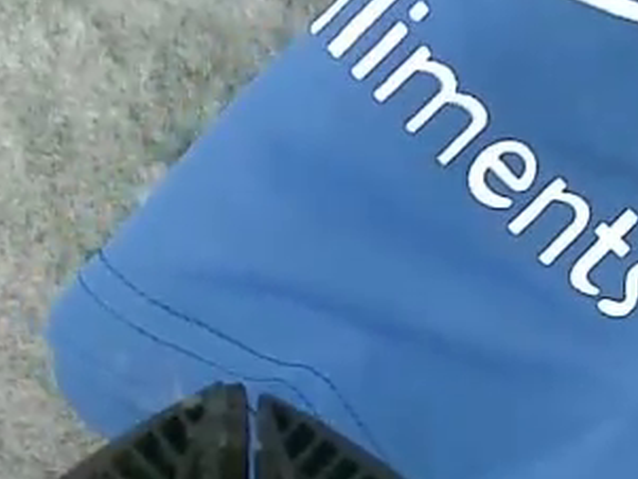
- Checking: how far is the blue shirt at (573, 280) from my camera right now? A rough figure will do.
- It's 0.19 m away.
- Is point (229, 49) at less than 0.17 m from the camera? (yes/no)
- No
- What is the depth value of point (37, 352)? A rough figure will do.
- Estimated at 0.25 m.
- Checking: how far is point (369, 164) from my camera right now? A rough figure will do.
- Roughly 0.18 m from the viewpoint.
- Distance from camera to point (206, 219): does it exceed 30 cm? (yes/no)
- No
